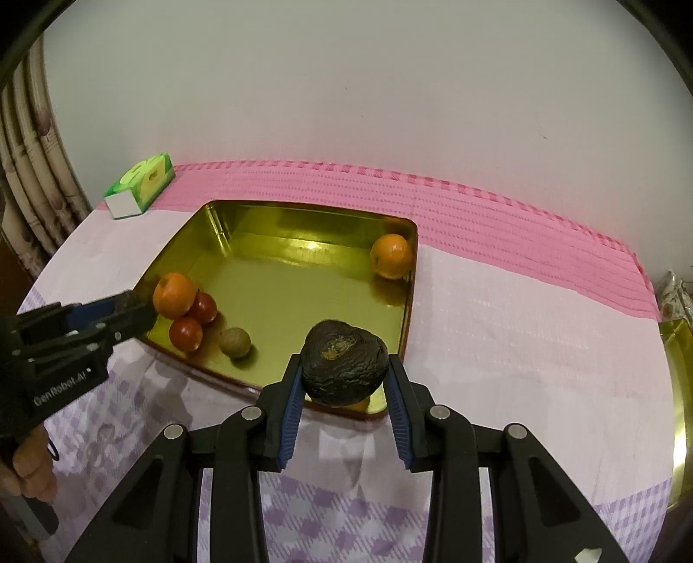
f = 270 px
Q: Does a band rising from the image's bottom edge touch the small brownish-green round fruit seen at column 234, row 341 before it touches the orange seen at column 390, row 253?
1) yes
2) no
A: 1
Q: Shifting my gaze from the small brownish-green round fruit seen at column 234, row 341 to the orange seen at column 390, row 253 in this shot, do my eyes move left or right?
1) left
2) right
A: 2
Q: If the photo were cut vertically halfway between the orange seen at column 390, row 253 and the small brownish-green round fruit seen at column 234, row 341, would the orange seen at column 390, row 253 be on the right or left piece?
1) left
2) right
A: 2
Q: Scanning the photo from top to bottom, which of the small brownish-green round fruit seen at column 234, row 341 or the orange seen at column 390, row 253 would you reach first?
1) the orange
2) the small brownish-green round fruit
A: 1
